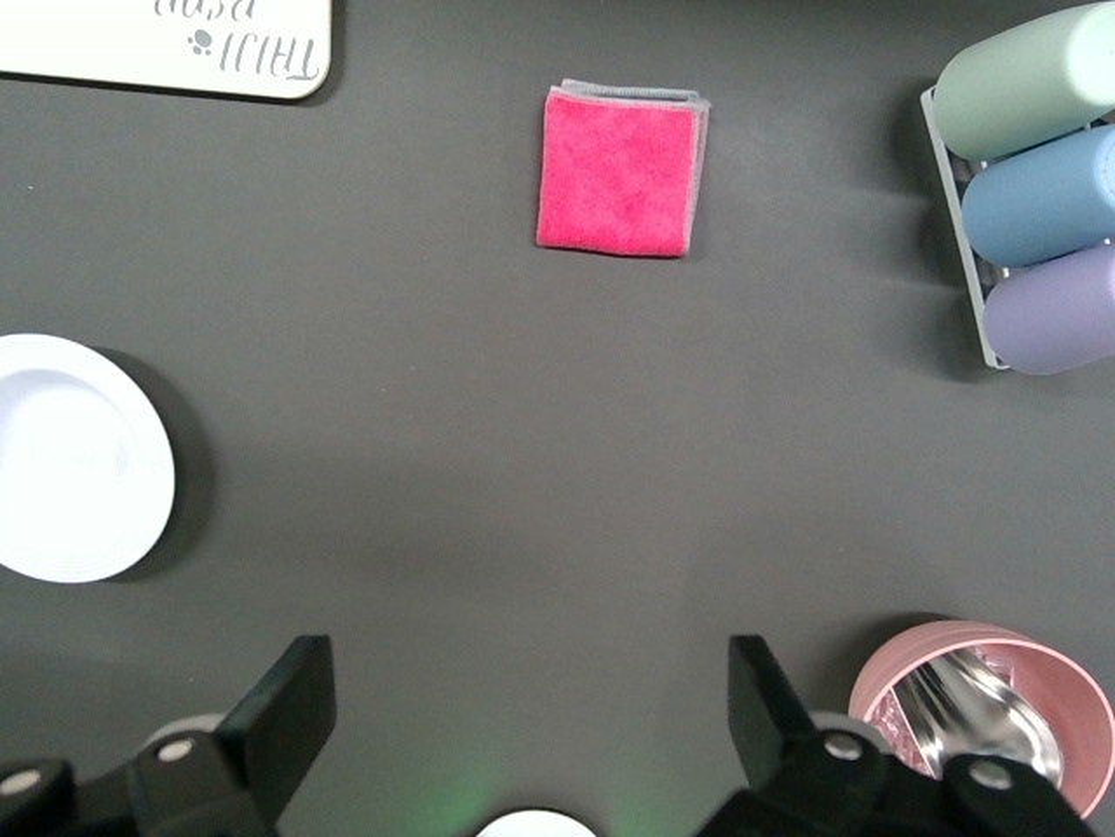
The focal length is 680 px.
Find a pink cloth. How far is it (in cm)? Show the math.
Pixel: (622, 171)
Opposite edges: (613, 255), (628, 88)
Span in the image = √((628 - 613)² + (255 - 88)²) = 168 px
True span ≈ 12.5 cm
Distance = focal length · true span / span in the image = 680 · 12.5 / 168 = 50.6 cm
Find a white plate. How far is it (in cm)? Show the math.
Pixel: (72, 459)
Opposite edges: (87, 347), (87, 581)
Span in the image = 581 - 347 = 234 px
True span ≈ 21.0 cm
Distance = focal length · true span / span in the image = 680 · 21.0 / 234 = 61.0 cm
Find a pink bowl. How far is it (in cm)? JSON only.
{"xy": [985, 715], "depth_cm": 57.3}
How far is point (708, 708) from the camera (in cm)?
61.2
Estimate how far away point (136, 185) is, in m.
0.557
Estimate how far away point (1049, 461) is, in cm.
55.3
